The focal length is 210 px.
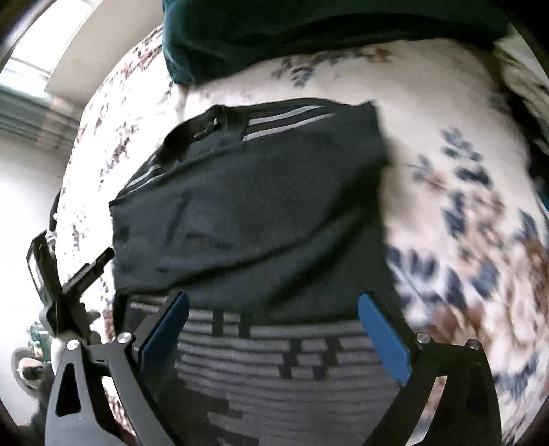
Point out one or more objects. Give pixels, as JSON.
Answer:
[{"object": "pale wall", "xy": [21, 192]}, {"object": "blown-out window", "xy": [31, 45]}]

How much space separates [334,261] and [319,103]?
201 millimetres

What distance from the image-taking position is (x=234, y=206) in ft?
0.853

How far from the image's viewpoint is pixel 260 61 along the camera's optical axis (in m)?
0.282

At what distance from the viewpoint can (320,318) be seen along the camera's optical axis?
20.7 cm

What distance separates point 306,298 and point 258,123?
23.2 cm

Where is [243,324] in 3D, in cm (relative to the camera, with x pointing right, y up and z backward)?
(-3.8, -11.3, -24.1)

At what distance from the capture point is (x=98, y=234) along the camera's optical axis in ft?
1.367

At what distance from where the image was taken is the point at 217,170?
27.7cm

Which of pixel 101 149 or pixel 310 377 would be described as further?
pixel 101 149

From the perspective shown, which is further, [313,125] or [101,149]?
[101,149]

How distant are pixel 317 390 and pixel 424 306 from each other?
0.154 meters

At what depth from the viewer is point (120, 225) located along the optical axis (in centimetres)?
36.5

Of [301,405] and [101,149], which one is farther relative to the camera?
[101,149]

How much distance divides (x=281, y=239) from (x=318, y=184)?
7.2cm

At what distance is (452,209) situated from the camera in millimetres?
171

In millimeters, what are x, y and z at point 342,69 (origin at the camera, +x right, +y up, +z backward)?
(101, 240, -230)

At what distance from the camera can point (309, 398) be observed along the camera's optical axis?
19.4 centimetres
